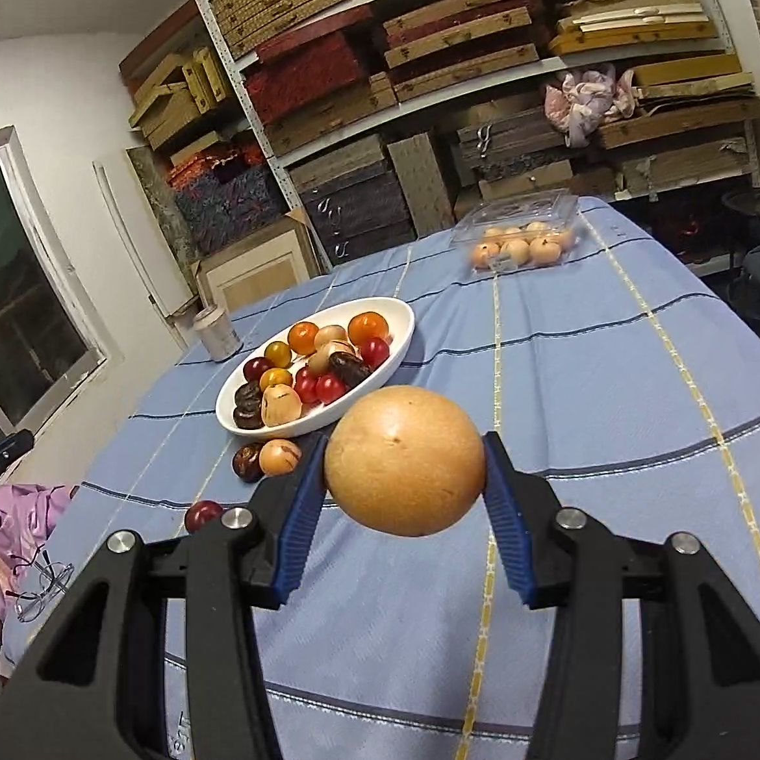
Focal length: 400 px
Q: The large tan round fruit at <406, 454>: how wide? Round it. Don't use digits.
A: four centimetres
Q: What's the camera depth reading for the large tan round fruit at <406, 454>? Round it. Don't use digits.
A: ten centimetres
